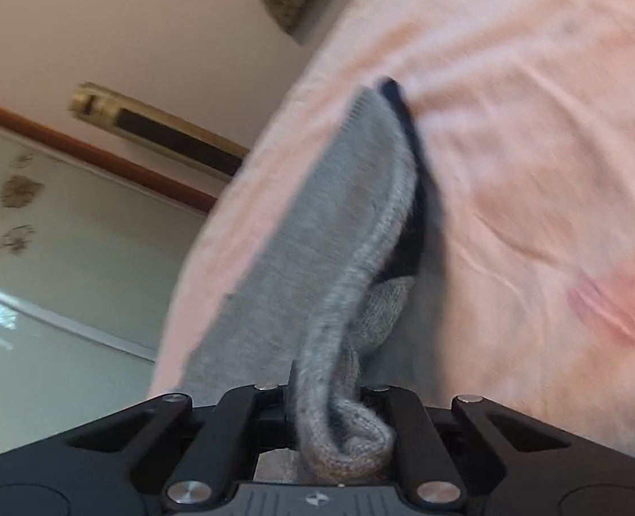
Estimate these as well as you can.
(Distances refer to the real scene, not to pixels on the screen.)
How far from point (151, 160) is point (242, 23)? The distance is about 62.0 centimetres.
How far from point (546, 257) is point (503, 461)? The distance is about 7.9 centimetres.
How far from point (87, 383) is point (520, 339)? The distance is about 102.4 centimetres.
